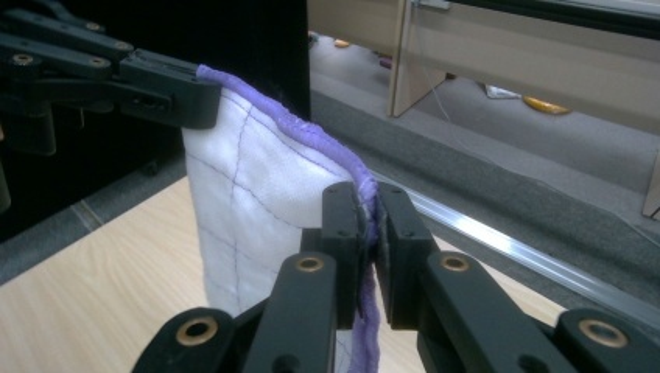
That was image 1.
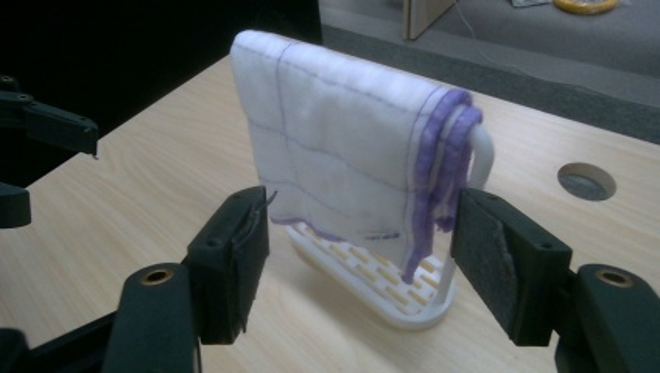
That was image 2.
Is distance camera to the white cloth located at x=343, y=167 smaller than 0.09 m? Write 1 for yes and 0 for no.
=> 0
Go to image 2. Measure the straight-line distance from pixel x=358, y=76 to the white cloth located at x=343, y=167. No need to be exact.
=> 0.05 m.
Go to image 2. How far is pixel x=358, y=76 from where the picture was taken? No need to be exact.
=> 0.15 m.
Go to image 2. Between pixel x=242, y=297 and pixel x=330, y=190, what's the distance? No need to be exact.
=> 0.13 m.
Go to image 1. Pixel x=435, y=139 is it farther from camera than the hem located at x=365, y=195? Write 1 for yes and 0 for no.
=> 1
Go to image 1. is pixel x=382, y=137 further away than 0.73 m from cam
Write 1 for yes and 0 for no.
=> 1
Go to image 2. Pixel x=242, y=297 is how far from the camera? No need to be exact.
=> 0.07 m.
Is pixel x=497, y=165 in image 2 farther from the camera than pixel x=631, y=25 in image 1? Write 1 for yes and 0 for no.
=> 0
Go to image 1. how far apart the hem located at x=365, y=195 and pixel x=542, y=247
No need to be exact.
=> 1.37 m.
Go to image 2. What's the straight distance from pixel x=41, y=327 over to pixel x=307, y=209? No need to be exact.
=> 0.29 m.
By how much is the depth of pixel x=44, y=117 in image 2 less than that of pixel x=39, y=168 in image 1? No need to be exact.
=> 0.91 m.
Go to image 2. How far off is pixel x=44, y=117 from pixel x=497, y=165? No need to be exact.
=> 0.39 m.
